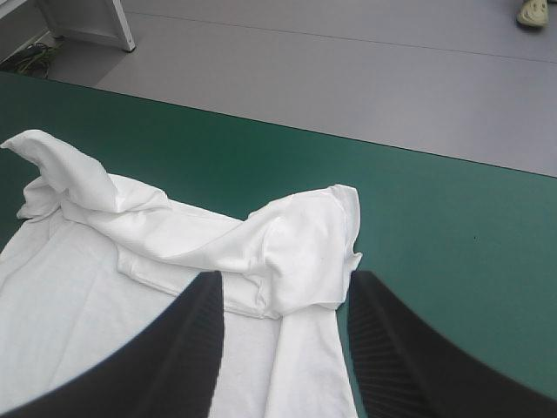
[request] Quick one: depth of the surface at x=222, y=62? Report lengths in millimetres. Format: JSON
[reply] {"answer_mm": 2404}
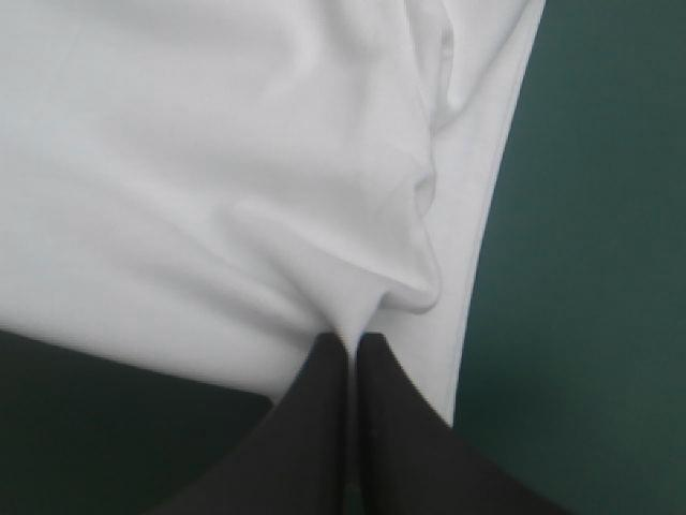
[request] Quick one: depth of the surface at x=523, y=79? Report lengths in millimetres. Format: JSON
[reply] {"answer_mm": 182}
